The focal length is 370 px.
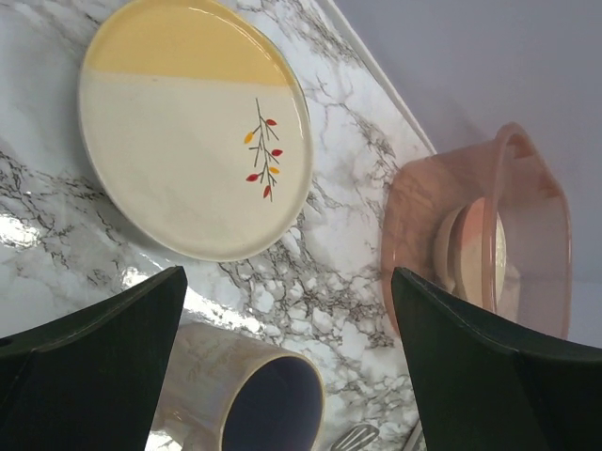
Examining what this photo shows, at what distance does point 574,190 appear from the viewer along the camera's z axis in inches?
24.99

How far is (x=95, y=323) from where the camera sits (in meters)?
0.09

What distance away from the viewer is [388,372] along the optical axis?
1.718 ft

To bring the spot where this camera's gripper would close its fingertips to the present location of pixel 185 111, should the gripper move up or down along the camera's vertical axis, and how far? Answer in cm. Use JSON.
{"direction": "up", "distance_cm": 10.9}

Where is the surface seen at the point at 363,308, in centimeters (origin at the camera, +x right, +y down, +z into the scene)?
(7.9, 10.3, 48.4)

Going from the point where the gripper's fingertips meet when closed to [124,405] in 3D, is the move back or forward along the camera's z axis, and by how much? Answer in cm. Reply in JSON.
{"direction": "back", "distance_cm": 5.0}

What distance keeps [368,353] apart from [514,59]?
42.1cm

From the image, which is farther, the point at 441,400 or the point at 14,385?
the point at 441,400

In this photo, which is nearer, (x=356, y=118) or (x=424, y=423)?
(x=424, y=423)

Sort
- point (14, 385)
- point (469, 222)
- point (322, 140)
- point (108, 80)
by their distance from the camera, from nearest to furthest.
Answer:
point (14, 385) → point (108, 80) → point (322, 140) → point (469, 222)

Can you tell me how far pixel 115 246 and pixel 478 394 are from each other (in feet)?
0.87

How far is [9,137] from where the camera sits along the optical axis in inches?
9.05

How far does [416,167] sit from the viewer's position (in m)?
0.55

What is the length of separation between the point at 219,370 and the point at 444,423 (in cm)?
16.3

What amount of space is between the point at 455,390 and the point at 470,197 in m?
0.61

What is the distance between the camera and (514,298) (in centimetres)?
71.8

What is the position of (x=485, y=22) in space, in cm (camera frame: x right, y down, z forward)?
(21.4, -24.4, 42.7)

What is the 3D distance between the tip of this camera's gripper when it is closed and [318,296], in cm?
28.2

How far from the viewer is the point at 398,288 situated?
14.0 cm

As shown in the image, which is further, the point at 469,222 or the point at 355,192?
the point at 469,222

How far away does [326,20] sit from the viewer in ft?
1.47

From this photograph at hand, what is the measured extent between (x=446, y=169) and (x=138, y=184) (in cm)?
41.4

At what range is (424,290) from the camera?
0.371ft

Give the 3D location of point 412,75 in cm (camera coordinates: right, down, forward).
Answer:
(15.9, -22.5, 53.3)

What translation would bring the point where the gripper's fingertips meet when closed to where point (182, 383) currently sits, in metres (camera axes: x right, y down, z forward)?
(-0.074, 0.083, 0.092)

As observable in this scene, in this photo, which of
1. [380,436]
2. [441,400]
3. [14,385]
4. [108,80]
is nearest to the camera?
[14,385]

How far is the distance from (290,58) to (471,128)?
0.34 metres
